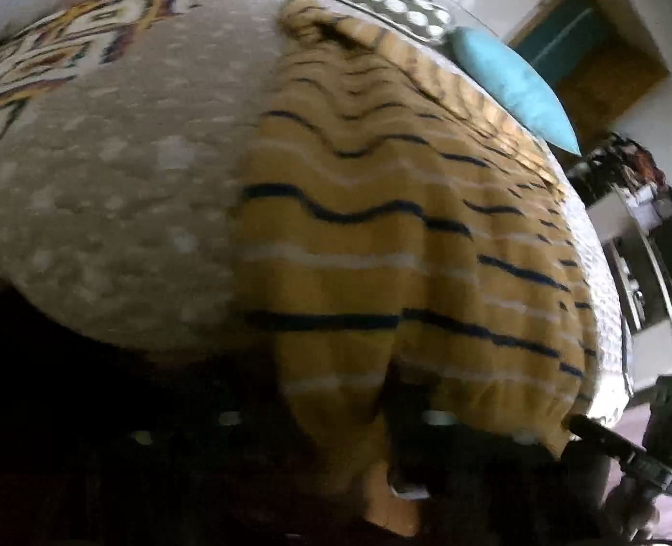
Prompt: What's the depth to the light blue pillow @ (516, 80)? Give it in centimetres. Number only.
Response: 47.0

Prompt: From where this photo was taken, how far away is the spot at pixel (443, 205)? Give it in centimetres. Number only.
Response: 10.8

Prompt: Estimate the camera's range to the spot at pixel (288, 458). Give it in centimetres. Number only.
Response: 7.9

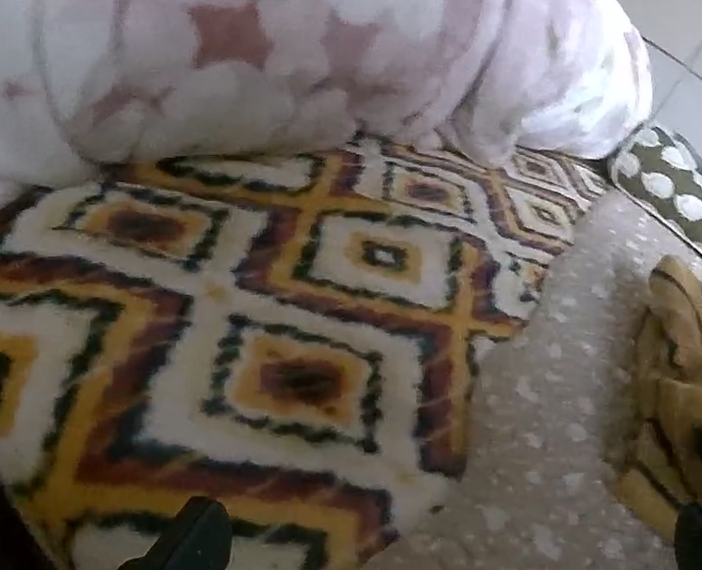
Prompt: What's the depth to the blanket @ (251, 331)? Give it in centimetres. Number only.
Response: 23.7

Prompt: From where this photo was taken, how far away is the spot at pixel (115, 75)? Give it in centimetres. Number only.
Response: 22.9

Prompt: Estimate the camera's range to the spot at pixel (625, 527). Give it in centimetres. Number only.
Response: 21.5

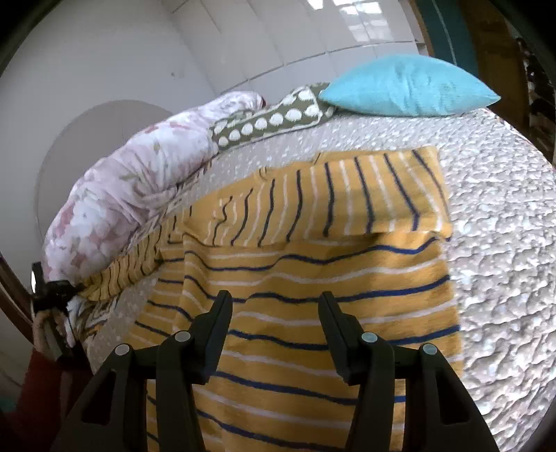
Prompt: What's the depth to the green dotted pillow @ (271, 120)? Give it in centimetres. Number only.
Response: 50.1

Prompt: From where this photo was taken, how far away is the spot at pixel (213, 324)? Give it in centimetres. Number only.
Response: 8.4

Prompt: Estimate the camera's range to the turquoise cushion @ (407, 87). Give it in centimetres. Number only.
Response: 28.5

